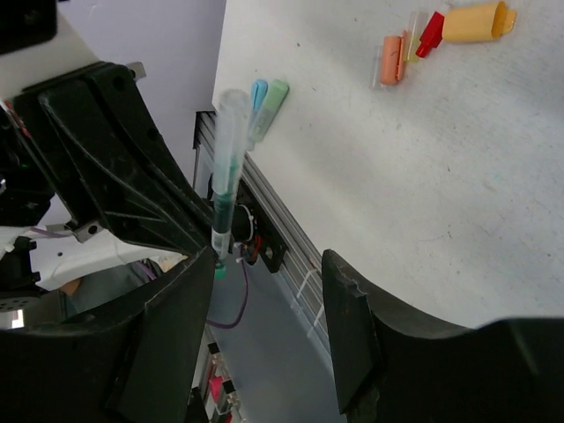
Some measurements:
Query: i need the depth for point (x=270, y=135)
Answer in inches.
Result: 21in
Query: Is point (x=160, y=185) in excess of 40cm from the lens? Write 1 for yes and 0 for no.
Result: 0
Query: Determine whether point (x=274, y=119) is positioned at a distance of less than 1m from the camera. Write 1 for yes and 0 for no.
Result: 1
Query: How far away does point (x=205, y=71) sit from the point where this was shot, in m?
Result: 0.72m
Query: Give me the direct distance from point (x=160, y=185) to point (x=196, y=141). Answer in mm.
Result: 668mm
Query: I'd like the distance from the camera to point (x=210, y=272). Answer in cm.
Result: 14cm
